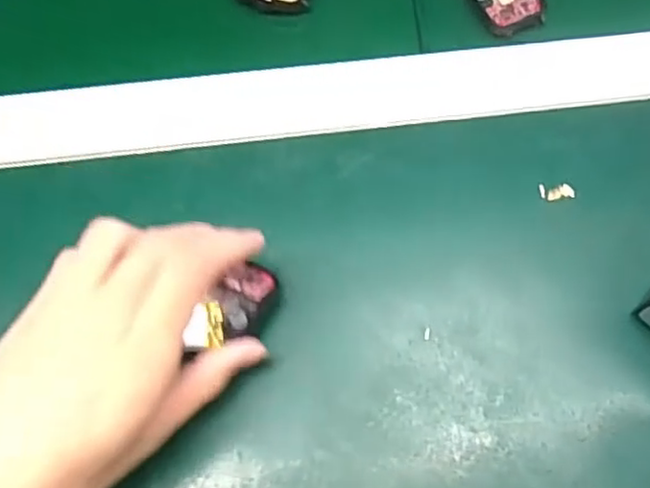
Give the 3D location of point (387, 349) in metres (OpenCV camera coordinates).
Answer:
(0.030, 0.051, 0.315)

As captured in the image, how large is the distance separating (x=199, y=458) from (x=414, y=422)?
0.100m

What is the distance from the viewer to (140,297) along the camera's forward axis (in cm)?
26.1

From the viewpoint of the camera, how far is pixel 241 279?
31.3 cm

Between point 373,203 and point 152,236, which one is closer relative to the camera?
point 152,236

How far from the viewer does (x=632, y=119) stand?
1.026ft

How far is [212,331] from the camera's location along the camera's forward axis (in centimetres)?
29.5

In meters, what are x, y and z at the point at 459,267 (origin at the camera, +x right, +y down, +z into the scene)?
(0.068, 0.012, 0.326)

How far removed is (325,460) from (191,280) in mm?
106

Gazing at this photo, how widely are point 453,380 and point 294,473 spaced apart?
0.085 meters

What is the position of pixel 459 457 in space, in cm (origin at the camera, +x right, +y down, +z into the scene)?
(6.2, 9.9, 29.3)

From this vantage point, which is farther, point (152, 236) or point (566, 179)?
point (566, 179)

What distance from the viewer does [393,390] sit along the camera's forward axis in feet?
1.011

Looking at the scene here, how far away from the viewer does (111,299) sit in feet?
0.881

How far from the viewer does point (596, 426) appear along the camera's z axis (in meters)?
0.290

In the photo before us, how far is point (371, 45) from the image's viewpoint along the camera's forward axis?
39.5 centimetres

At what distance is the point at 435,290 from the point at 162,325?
0.436ft

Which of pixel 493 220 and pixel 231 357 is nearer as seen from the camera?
pixel 231 357

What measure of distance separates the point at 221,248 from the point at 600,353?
18.3 centimetres

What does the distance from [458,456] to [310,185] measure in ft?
0.514

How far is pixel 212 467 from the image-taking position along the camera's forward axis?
30.7 centimetres
